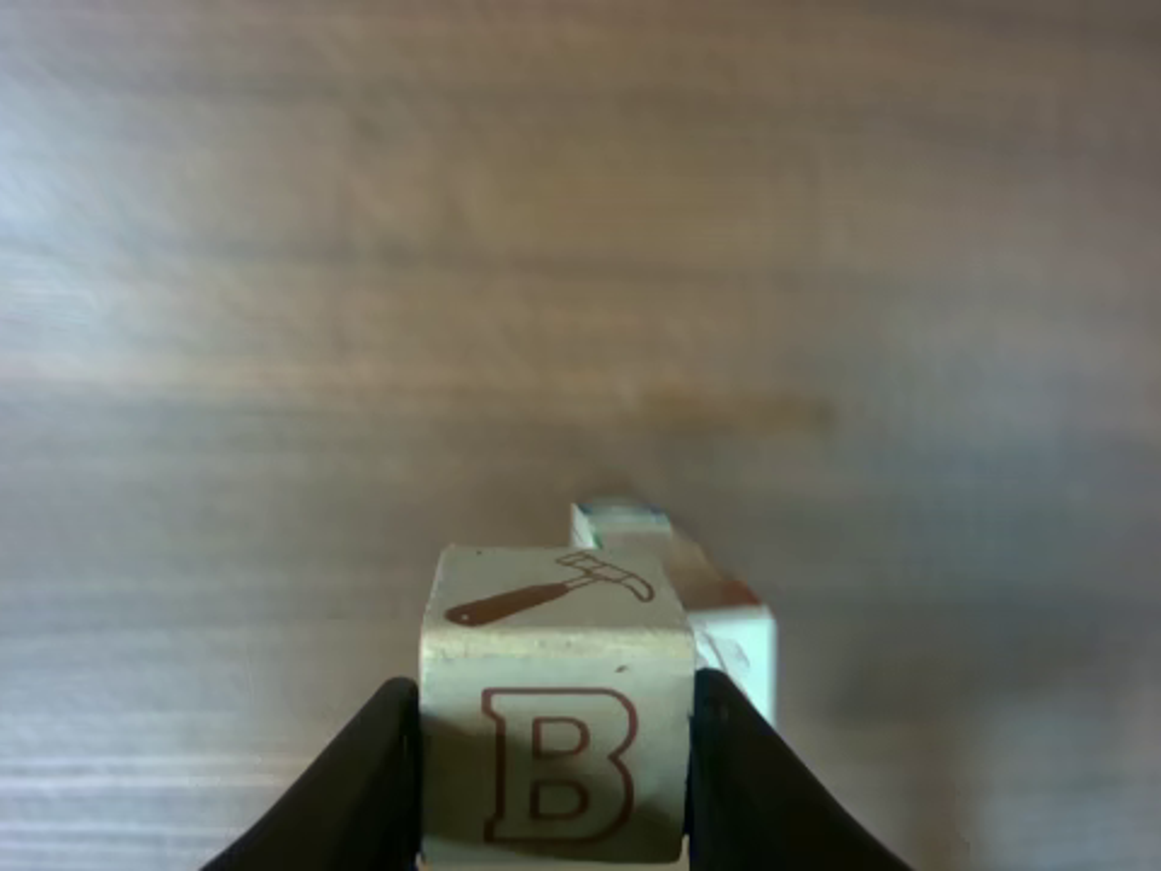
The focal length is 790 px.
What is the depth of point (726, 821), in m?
0.072
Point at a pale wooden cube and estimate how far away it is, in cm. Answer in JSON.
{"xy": [557, 639], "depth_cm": 8.7}
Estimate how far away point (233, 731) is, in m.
0.292
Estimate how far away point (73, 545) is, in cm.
27.4
